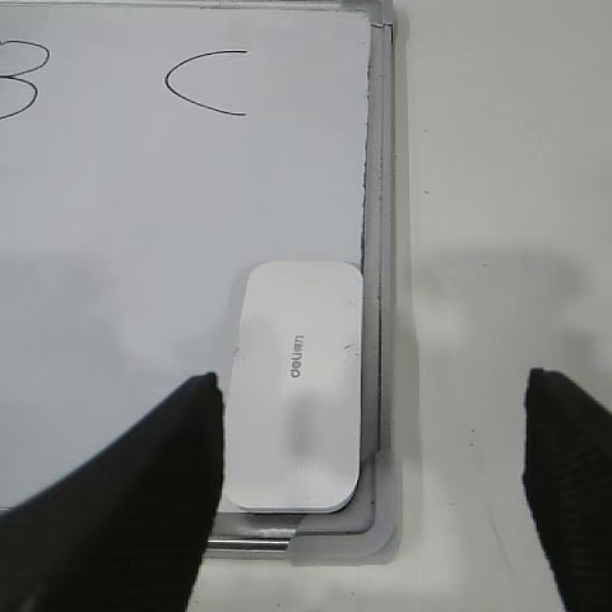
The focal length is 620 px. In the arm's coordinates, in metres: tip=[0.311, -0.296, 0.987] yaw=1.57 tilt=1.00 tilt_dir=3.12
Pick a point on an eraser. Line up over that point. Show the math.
Eraser: at (296, 386)
Spot straight below the gripper: (358, 572)
Offset right in the picture ≈ -0.029 m
Offset up in the picture ≈ 0.074 m
Picture right, in the arm's axes = (cos(yaw), sin(yaw)) = (cos(1.57), sin(1.57)) = (0.001, 1.000)
Picture up, in the arm's axes = (-sin(yaw), cos(yaw)) = (-1.000, 0.001)
Move = offset right * picture right + offset up * picture up = -0.029 * (0.001, 1.000) + 0.074 * (-1.000, 0.001) = (-0.074, -0.029) m
Goal = tip + move = (0.311, -0.296) + (-0.074, -0.029) = (0.237, -0.325) m
Length of the move = sqrt((-0.074)^2 + (-0.029)^2) = 0.079 m
Lined up already (within 0.02 m)? 0.079 >= 0.02, so no
